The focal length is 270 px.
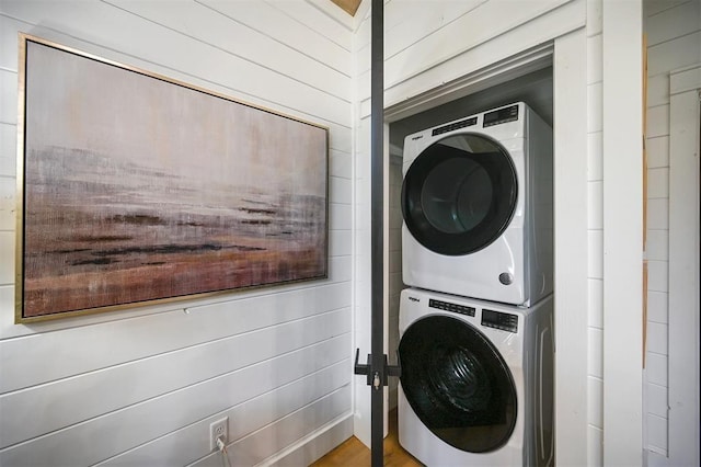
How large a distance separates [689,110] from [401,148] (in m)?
1.33

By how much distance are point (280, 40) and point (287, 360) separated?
5.01 feet

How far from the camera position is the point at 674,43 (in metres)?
1.06

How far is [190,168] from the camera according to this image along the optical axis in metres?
0.99

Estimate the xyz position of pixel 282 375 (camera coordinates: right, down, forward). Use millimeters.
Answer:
(-326, 676, 1274)

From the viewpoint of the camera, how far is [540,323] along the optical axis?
3.77 feet

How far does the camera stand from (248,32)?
115 centimetres

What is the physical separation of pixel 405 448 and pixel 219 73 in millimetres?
1979

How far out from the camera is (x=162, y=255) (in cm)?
94

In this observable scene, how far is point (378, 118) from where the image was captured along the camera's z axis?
662 millimetres

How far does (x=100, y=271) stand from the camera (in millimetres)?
829

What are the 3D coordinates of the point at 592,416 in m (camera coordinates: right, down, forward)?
(0.74, 0.56, 0.82)

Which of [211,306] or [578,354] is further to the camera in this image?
[211,306]

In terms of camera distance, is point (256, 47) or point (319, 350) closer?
point (256, 47)

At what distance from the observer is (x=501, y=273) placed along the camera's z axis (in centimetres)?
107

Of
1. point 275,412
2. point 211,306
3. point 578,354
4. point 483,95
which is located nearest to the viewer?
point 578,354

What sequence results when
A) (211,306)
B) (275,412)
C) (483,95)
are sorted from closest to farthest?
(211,306), (275,412), (483,95)

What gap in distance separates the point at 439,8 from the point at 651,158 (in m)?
1.10

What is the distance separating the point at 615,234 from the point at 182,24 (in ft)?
5.21

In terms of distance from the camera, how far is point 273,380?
4.08 feet

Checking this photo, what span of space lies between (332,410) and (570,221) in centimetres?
144

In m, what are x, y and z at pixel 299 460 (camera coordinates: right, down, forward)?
(-0.25, 1.12, 1.32)

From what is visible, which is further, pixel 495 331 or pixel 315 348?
pixel 315 348
